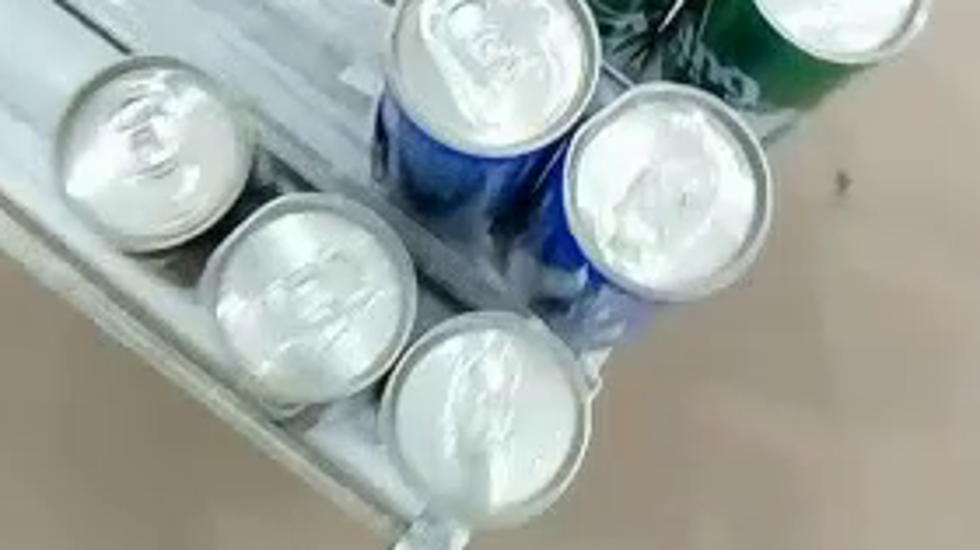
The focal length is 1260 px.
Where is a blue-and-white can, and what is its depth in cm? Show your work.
Pixel: (649, 218)
Opposite edges: (578, 134), (705, 297)
Size in pixels = sqrt((705 - 578)^2 + (297 - 134)^2) = 207 px
True size: about 4.9 cm
Depth = focal length * true size / size in pixels = 1260 * 4.9 / 207 = 29.8 cm
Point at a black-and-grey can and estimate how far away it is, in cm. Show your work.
Pixel: (484, 404)
Opposite edges: (414, 345), (563, 493)
Size in pixels = sqrt((563 - 414)^2 + (493 - 345)^2) = 210 px
True size: about 5.2 cm
Depth = focal length * true size / size in pixels = 1260 * 5.2 / 210 = 31.2 cm
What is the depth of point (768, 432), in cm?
43.1
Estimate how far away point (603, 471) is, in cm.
43.3
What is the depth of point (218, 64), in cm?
43.1
